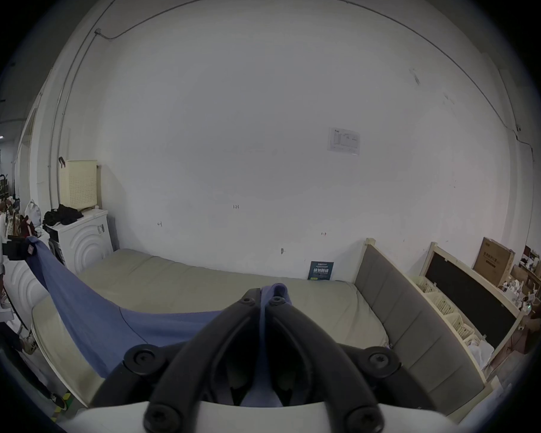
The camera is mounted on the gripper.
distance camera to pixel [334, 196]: 107.3 centimeters
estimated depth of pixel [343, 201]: 107.7 centimeters
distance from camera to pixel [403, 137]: 93.0 centimeters
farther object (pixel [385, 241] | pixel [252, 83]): pixel [385, 241]
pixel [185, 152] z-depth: 105.0 centimeters
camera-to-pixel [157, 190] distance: 112.2 centimeters
